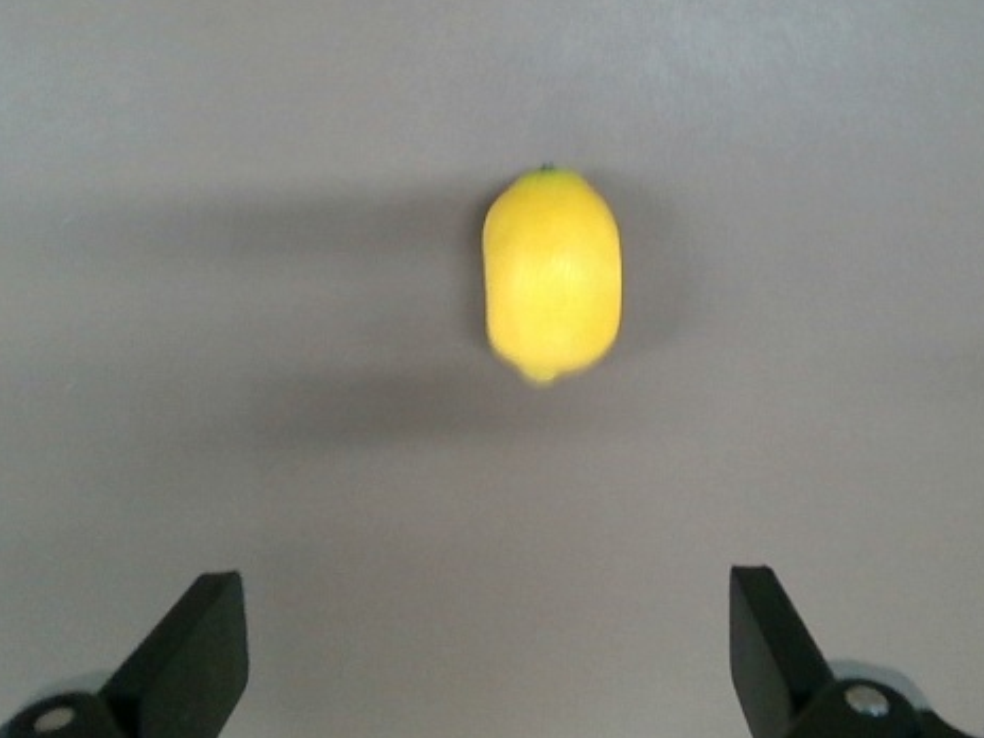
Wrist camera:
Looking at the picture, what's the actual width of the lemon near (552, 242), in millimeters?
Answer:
approx. 53 mm
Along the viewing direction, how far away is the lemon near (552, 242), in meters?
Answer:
approx. 0.318 m
